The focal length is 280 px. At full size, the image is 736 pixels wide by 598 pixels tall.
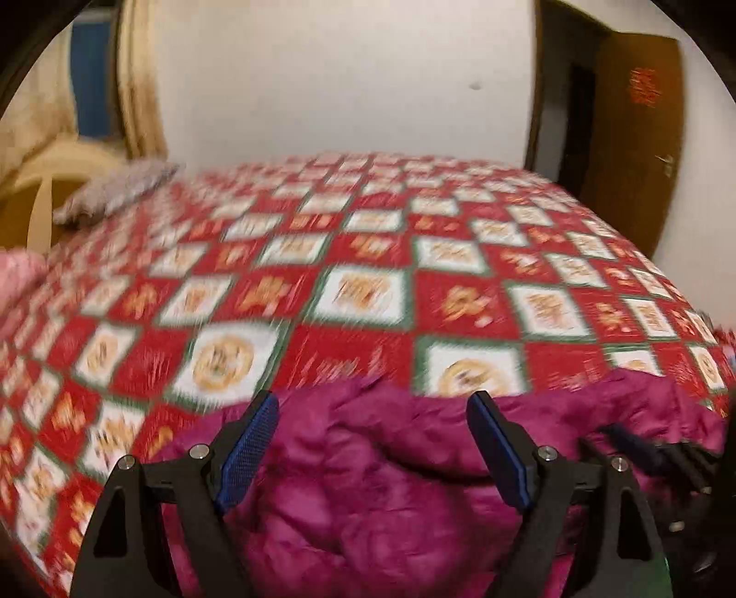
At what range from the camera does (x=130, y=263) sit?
0.350 metres

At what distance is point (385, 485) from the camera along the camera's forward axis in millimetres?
121

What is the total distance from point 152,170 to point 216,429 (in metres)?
1.347

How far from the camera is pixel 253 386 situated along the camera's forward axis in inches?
7.46

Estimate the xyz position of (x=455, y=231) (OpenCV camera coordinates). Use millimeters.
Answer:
(121, -123, 383)

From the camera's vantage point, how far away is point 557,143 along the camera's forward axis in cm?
265.3

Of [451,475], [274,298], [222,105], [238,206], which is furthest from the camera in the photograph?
[222,105]

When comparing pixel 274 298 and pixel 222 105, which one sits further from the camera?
pixel 222 105

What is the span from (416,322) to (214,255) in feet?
0.970

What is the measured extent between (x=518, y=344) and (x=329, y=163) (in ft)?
2.574

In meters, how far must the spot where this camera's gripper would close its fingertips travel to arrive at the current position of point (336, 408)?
0.033

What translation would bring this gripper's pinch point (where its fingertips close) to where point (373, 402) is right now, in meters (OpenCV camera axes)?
(0.002, 0.013, 0.023)

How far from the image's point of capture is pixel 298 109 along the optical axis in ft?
4.571

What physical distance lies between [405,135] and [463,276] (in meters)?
1.678

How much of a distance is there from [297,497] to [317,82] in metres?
1.945

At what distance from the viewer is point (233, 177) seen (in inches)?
29.10

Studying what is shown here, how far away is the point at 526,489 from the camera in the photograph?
0.190 feet

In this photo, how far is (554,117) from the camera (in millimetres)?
2411

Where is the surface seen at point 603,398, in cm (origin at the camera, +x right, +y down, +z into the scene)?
(16.6, 5.8, 14.6)

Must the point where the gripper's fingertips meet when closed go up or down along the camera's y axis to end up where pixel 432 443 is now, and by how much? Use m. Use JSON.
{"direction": "down", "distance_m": 0.028}

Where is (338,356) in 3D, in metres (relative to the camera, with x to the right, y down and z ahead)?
(-0.024, 0.029, 0.209)

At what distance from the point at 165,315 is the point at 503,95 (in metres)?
2.119

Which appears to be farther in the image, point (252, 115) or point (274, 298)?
point (252, 115)

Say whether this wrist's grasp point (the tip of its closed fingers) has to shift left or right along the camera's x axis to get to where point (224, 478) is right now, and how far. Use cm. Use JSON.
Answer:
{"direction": "left", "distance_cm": 3.9}

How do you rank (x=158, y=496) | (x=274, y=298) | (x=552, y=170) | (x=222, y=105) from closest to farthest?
1. (x=158, y=496)
2. (x=274, y=298)
3. (x=222, y=105)
4. (x=552, y=170)

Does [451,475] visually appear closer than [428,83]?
Yes

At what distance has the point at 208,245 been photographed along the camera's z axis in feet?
1.220
